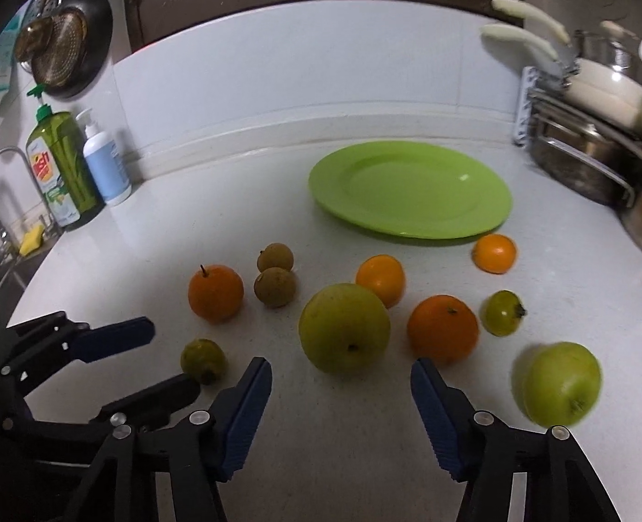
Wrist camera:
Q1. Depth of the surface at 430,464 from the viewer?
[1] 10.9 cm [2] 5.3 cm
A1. [1] 10.9 cm

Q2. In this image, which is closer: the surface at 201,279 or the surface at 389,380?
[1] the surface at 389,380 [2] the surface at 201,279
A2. [1] the surface at 389,380

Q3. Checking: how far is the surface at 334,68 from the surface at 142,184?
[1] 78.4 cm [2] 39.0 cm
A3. [2] 39.0 cm

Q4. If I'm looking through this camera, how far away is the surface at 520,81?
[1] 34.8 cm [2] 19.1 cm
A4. [1] 34.8 cm

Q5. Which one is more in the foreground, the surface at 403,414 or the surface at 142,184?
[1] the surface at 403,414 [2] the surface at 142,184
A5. [1] the surface at 403,414

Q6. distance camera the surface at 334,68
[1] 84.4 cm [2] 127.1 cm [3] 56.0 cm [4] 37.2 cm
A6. [4] 37.2 cm

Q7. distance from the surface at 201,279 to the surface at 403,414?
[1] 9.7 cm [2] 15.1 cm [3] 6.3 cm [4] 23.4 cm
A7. [2] 15.1 cm

